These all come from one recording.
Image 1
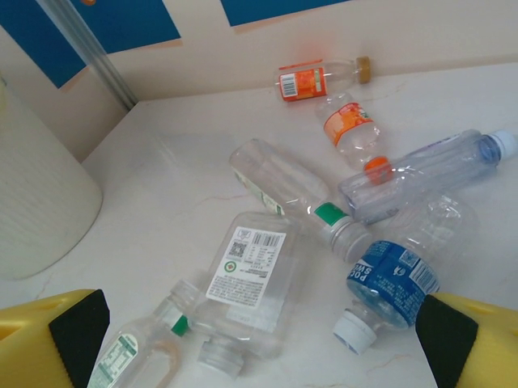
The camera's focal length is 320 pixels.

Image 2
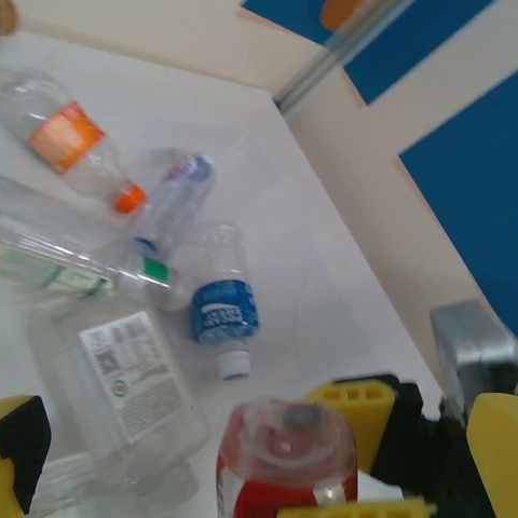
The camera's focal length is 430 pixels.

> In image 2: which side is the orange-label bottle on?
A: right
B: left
B
